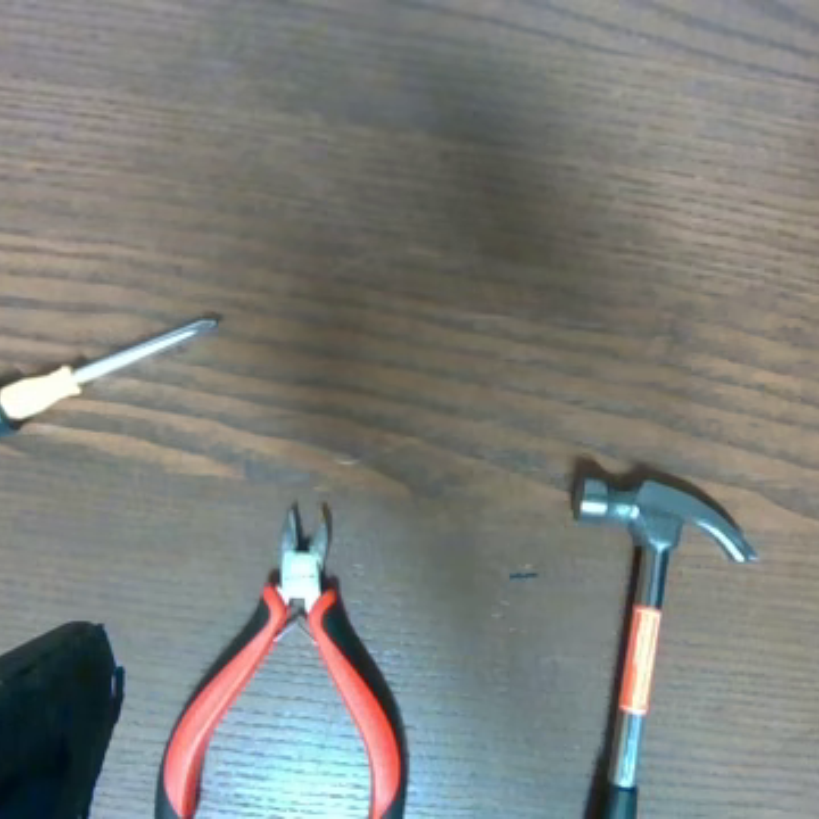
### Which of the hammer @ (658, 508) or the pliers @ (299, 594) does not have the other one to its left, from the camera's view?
the pliers

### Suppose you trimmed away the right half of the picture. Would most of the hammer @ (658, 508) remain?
no

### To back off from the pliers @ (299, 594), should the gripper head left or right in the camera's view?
right

